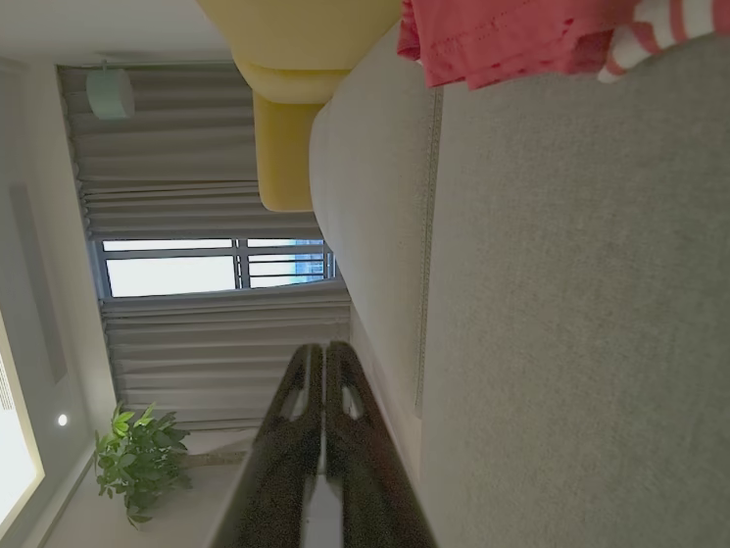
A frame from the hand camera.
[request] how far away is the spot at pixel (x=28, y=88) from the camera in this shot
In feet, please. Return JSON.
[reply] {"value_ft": 10.2}
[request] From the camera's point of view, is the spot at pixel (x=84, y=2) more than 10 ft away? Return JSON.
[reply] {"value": false}
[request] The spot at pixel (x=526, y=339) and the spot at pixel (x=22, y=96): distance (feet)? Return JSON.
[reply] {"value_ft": 13.0}
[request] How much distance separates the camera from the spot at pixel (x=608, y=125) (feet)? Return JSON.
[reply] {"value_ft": 0.6}
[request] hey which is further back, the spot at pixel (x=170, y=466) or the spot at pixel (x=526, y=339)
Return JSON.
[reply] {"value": "spot at pixel (x=170, y=466)"}
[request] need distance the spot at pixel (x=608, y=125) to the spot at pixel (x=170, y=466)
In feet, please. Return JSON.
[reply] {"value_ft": 12.3}
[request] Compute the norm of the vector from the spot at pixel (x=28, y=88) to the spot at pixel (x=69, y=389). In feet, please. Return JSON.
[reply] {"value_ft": 7.3}
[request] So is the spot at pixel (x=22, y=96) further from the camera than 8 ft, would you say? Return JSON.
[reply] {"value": true}
